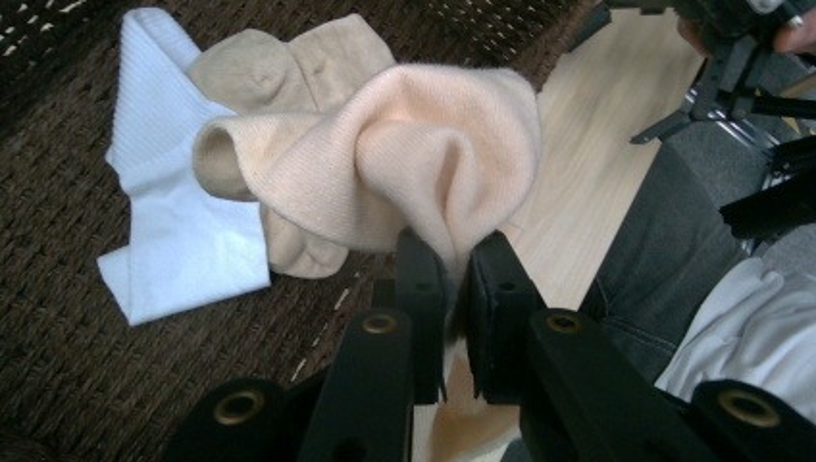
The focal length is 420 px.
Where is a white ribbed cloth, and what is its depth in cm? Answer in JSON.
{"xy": [191, 264], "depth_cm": 25.5}
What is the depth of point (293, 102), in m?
0.268
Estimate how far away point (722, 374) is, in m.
0.370
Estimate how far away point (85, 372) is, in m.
0.245
